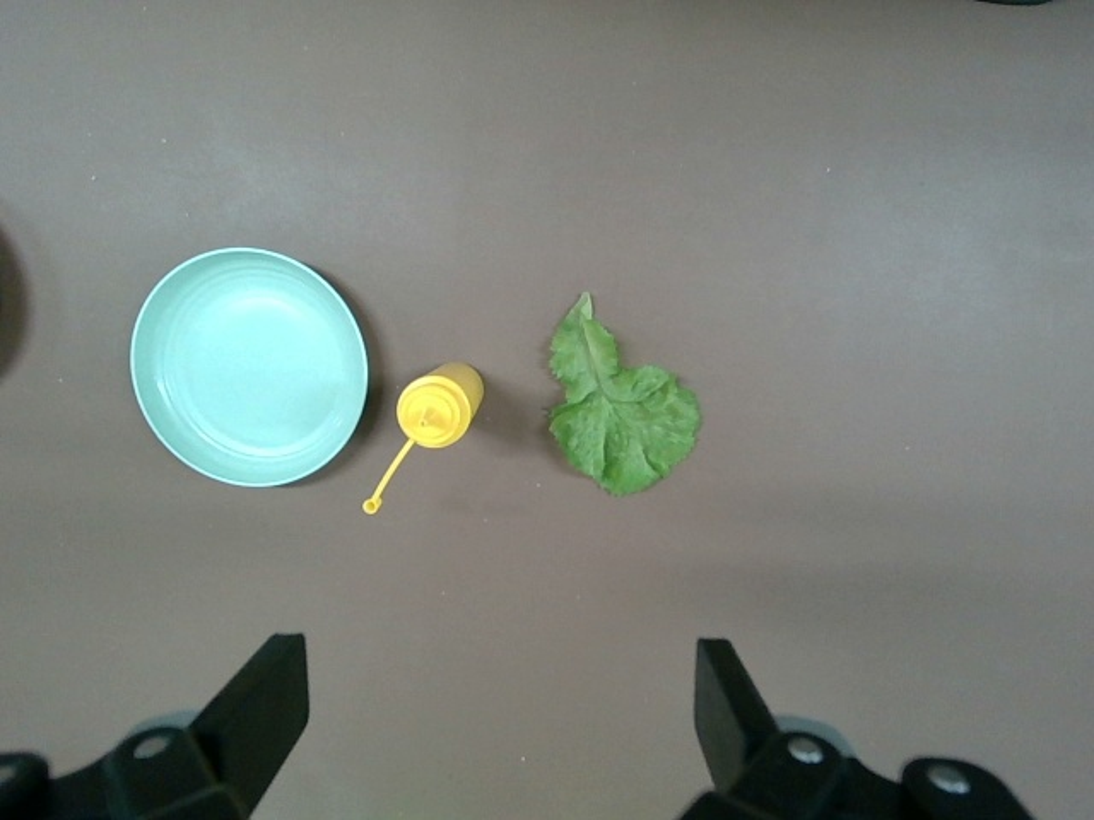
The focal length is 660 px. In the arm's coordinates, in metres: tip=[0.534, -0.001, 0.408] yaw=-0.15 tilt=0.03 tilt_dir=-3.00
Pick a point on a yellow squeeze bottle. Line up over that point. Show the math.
Yellow squeeze bottle: at (441, 405)
Going straight down, the gripper lands at: (547, 422)
Error right in the picture ≈ -0.063 m
Error up in the picture ≈ 0.033 m
Picture right, in the arm's axes = (cos(yaw), sin(yaw)) = (cos(-0.15), sin(-0.15)) = (0.989, -0.149)
Picture up, in the arm's axes = (-sin(yaw), cos(yaw)) = (0.149, 0.989)
Move = error right × picture right + error up × picture up = -0.063 × (0.989, -0.149) + 0.033 × (0.149, 0.989) = (-0.057, 0.042) m
Goal = tip + move = (0.534, -0.001) + (-0.057, 0.042) = (0.477, 0.041) m
Distance to move = √((-0.057)² + 0.042²) = 0.071 m
Lined up already (within 0.02 m)? 0.071 ≥ 0.02, so no
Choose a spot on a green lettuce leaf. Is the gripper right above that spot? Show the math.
Green lettuce leaf: at (619, 415)
Going straight down, the gripper lands at: (547, 422)
Error right in the picture ≈ 0.061 m
Error up in the picture ≈ 0.007 m
Picture right, in the arm's axes = (cos(yaw), sin(yaw)) = (cos(-0.15), sin(-0.15)) = (0.989, -0.149)
Picture up, in the arm's axes = (-sin(yaw), cos(yaw)) = (0.149, 0.989)
Move = error right × picture right + error up × picture up = 0.061 × (0.989, -0.149) + 0.007 × (0.149, 0.989) = (0.061, -0.002) m
Goal = tip + move = (0.534, -0.001) + (0.061, -0.002) = (0.595, -0.003) m
Distance to move = √(0.061² + (-0.002)²) = 0.061 m
Lined up (within 0.02 m)? 0.061 ≥ 0.02, so no
